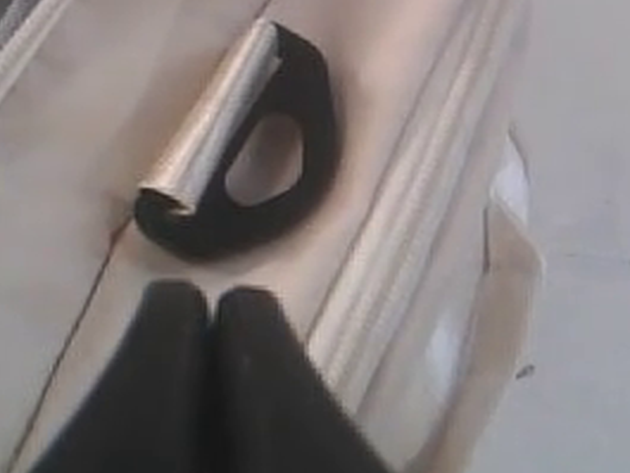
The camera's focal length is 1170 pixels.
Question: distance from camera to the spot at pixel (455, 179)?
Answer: Around 22.8 cm

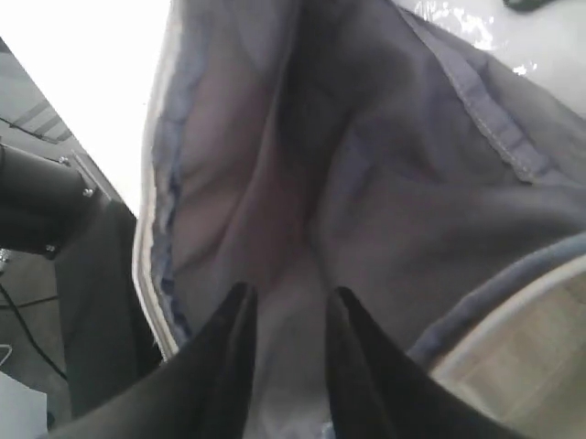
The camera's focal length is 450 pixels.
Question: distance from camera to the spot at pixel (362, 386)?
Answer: Around 7.4 cm

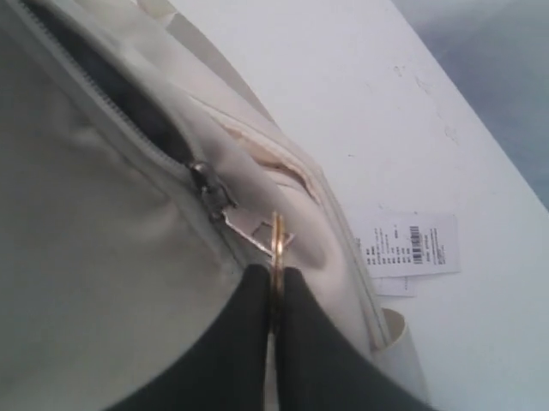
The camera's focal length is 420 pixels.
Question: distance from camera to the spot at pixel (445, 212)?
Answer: Around 34.5 cm

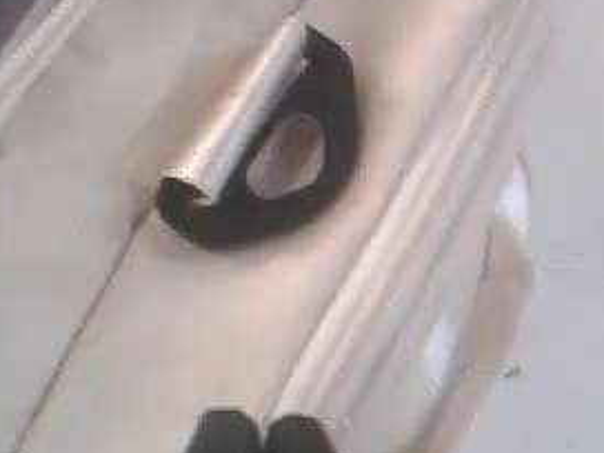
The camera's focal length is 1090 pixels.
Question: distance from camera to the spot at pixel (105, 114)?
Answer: Around 21.2 cm

